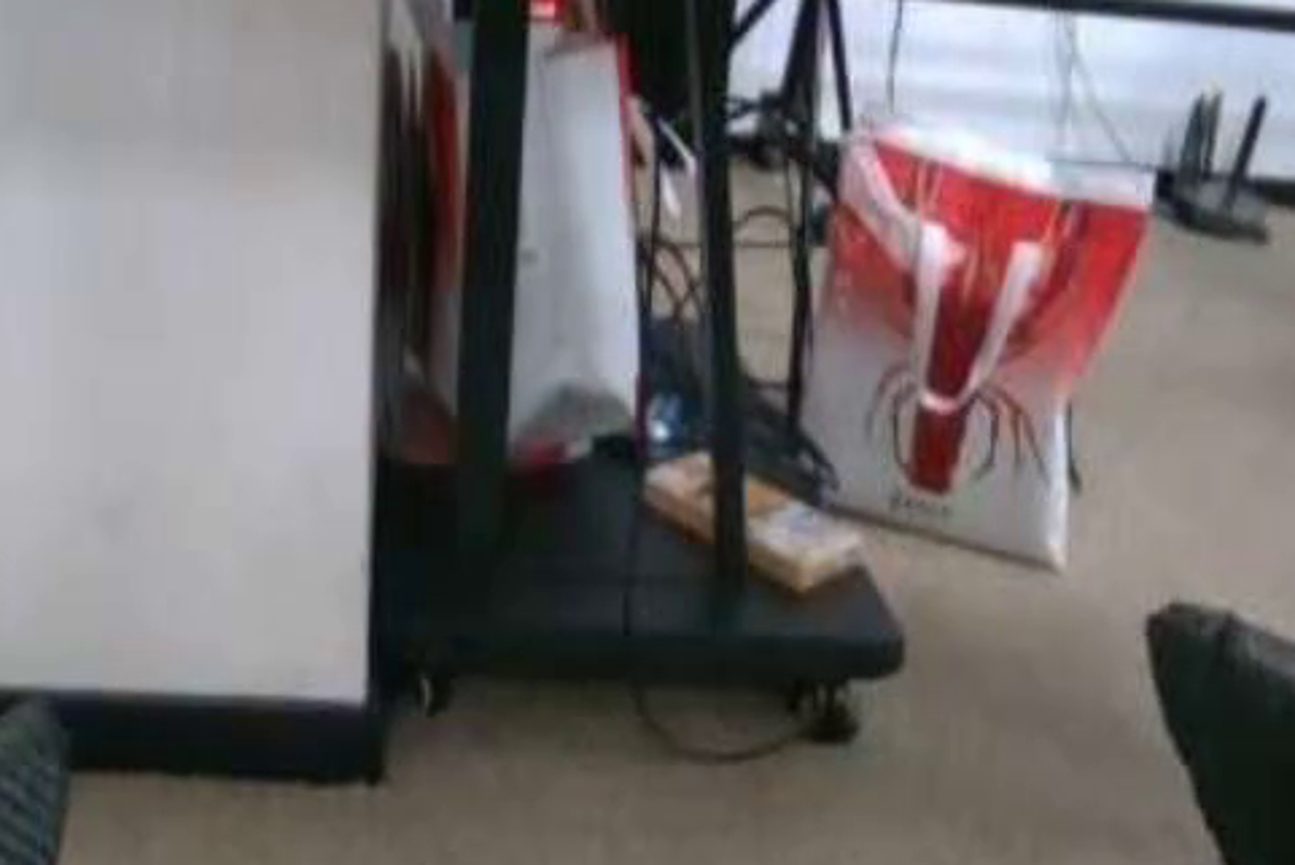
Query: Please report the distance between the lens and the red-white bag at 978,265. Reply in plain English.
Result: Along the camera's viewing axis, the red-white bag at 978,265 is 1263 mm out.
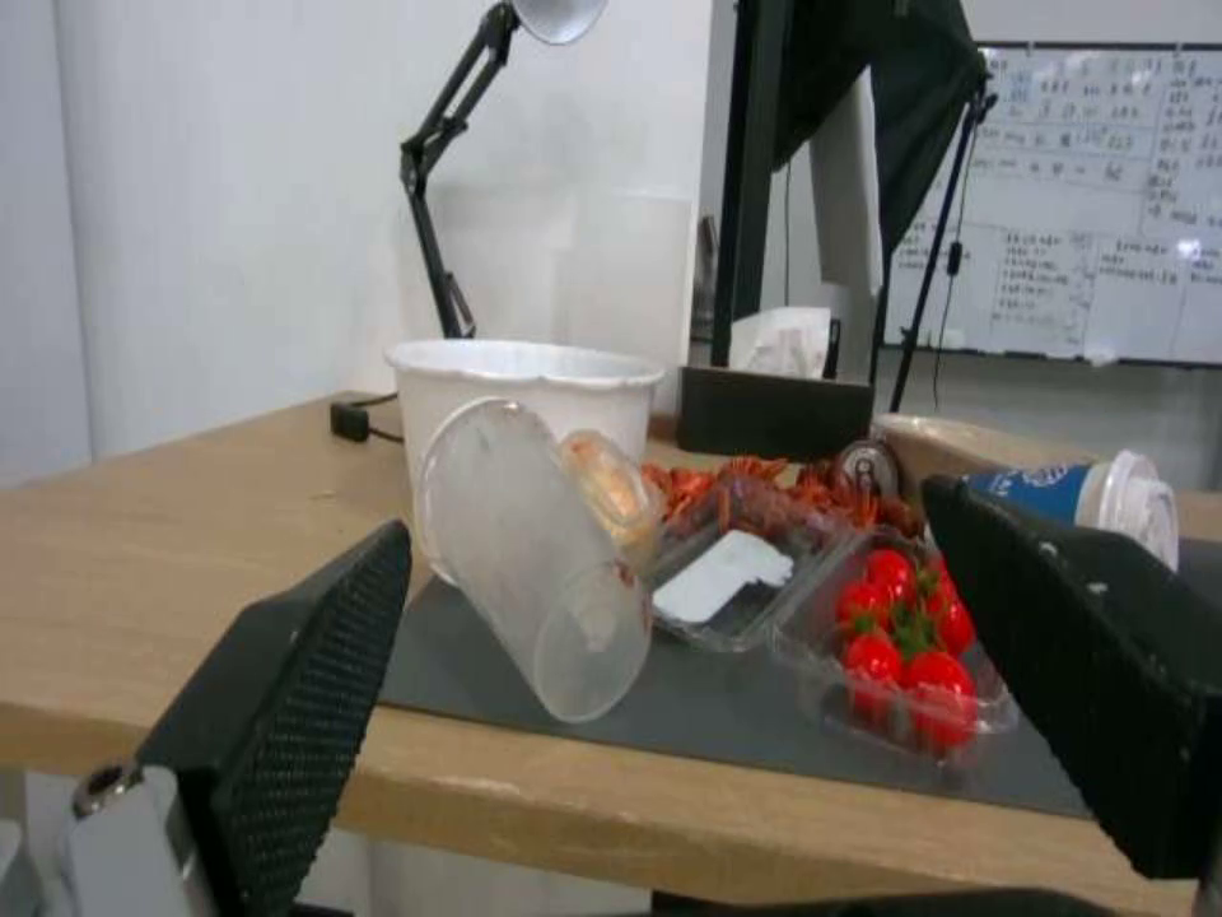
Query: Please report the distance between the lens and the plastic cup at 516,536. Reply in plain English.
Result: Along the camera's viewing axis, the plastic cup at 516,536 is 268 mm out.
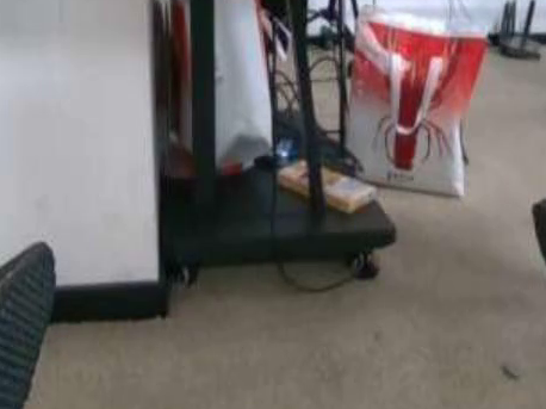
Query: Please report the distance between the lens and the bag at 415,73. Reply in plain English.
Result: Along the camera's viewing axis, the bag at 415,73 is 1295 mm out.
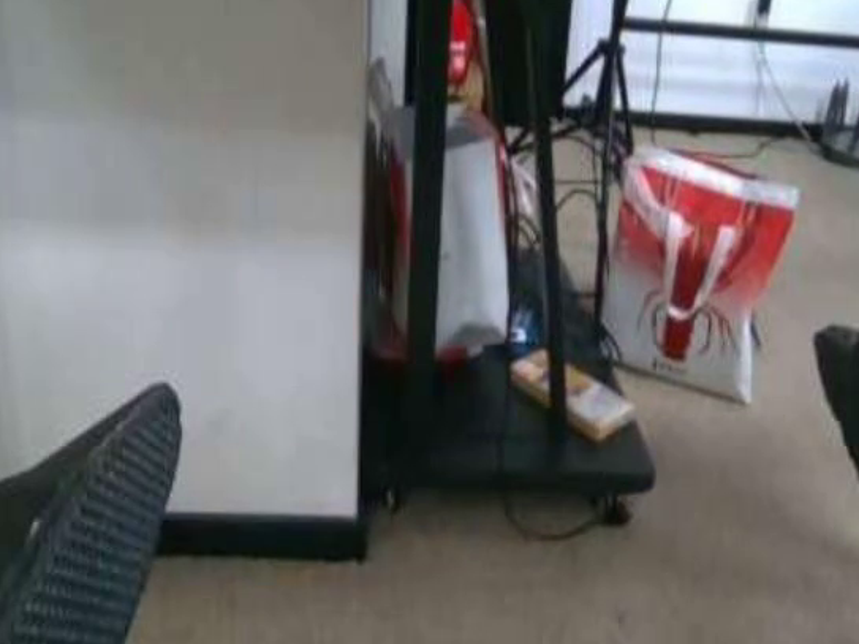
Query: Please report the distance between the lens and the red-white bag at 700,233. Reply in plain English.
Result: Along the camera's viewing axis, the red-white bag at 700,233 is 1324 mm out.
